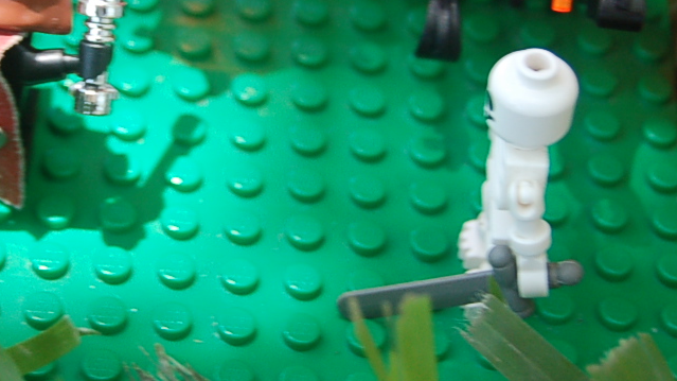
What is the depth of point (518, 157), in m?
0.302
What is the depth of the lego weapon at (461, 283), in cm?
31.0
